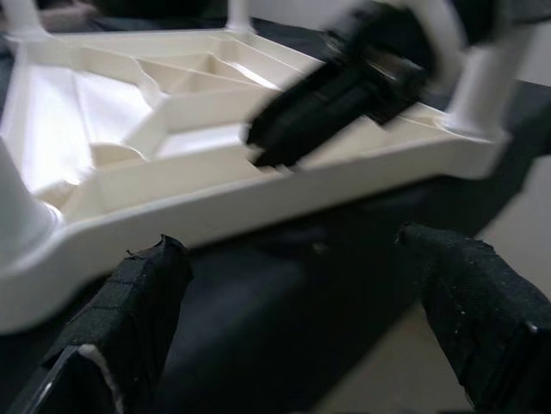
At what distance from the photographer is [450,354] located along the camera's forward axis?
0.078 m

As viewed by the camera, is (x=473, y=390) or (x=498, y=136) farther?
(x=498, y=136)

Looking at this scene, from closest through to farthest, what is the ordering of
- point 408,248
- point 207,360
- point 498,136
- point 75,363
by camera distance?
point 75,363
point 408,248
point 207,360
point 498,136

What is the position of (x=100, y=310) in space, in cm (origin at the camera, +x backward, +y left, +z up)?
(-6.7, 3.3, -2.0)

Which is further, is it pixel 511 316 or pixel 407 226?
pixel 407 226

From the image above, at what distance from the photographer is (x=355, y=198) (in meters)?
0.256

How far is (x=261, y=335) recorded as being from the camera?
17.9cm

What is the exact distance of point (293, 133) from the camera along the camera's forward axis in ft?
0.587

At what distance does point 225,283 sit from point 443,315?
0.130 metres

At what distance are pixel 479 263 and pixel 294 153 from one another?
0.417ft

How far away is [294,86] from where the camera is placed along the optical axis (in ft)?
0.610

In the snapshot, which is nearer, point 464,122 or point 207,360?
point 207,360

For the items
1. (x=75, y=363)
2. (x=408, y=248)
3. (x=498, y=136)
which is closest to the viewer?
(x=75, y=363)

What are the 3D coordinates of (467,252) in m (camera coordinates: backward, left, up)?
(-0.079, -0.043, -0.010)

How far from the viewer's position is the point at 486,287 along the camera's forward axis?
0.228 feet

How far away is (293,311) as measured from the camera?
0.193 meters

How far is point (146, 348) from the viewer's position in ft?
0.240

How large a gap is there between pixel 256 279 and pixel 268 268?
11 mm

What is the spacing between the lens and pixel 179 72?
37.3 centimetres

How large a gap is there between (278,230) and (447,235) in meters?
0.142

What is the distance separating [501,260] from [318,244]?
149mm

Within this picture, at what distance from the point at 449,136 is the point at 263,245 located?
7.01 inches

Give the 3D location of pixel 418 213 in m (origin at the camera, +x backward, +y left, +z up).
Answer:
(-0.266, -0.108, -0.006)
